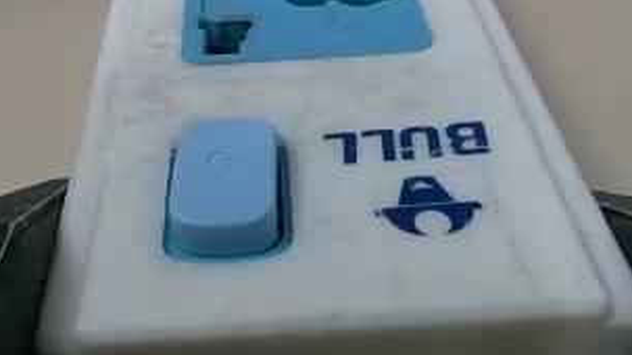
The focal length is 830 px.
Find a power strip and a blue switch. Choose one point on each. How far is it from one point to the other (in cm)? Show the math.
Power strip: at (341, 259), depth: about 7.7 cm
Blue switch: at (226, 191), depth: about 8.1 cm
Difference across the image: about 1.2 cm
Depth difference = 8.1 - 7.7 = 0.4 cm
Total distance = sqrt(difference across the image^2 + depth difference^2) = sqrt(1.2^2 + 0.4^2) = 1.3 cm
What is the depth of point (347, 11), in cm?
11.6
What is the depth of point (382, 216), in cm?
8.1
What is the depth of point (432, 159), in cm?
8.7
